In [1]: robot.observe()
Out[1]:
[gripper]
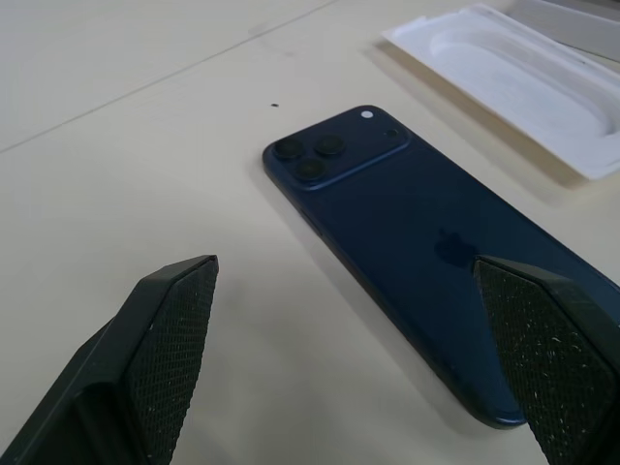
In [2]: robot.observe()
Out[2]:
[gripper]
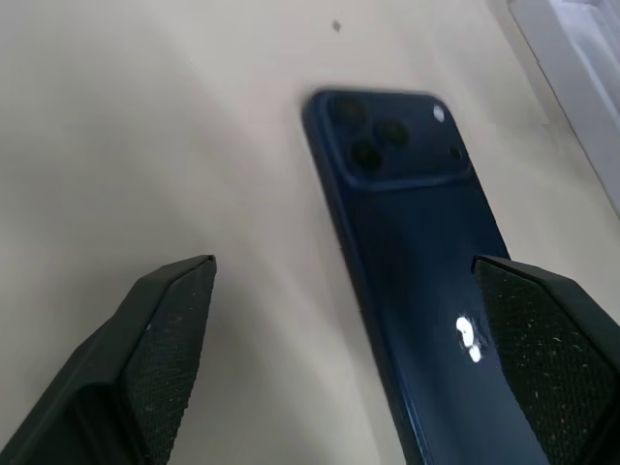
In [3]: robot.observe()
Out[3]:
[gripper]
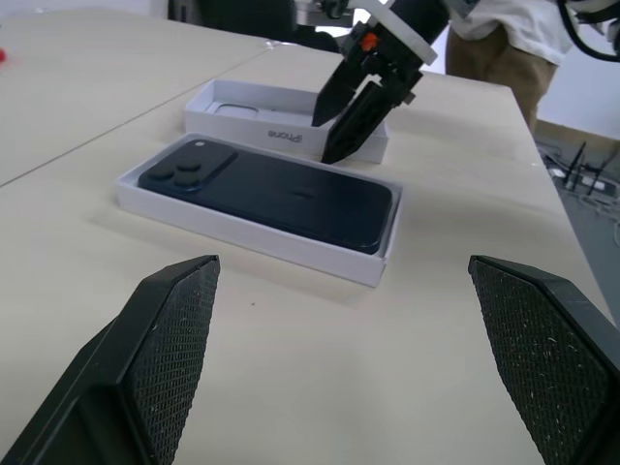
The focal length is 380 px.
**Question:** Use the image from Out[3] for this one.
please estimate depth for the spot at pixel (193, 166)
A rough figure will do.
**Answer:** 249 millimetres.

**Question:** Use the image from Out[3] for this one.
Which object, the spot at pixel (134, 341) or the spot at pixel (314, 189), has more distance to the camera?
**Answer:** The spot at pixel (314, 189).

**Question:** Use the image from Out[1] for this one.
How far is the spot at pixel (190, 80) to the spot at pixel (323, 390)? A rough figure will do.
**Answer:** 208 millimetres.

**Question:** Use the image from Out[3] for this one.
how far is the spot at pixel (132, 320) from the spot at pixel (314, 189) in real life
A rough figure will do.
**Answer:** 194 millimetres.

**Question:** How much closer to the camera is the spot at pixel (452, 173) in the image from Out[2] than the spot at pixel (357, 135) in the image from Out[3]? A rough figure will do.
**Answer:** 141 millimetres.

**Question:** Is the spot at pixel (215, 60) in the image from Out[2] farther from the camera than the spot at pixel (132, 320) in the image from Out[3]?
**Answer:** Yes.

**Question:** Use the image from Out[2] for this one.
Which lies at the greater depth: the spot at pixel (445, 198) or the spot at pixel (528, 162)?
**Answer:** The spot at pixel (528, 162).

